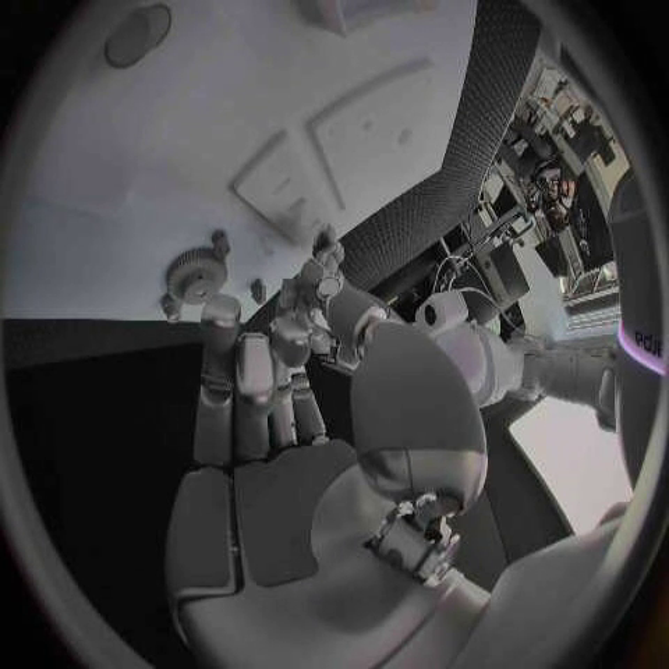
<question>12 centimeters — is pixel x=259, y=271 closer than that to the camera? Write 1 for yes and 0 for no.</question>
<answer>0</answer>
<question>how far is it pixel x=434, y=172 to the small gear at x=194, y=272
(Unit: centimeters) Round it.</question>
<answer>Straight line: 32 centimeters.</answer>
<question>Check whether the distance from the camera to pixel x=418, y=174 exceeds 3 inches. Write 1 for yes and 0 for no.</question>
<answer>1</answer>
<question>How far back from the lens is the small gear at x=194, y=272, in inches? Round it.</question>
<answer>5 inches.</answer>
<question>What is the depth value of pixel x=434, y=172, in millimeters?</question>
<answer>209 millimeters from the camera.</answer>
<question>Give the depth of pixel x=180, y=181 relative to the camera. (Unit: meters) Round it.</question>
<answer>That's 0.08 meters.</answer>
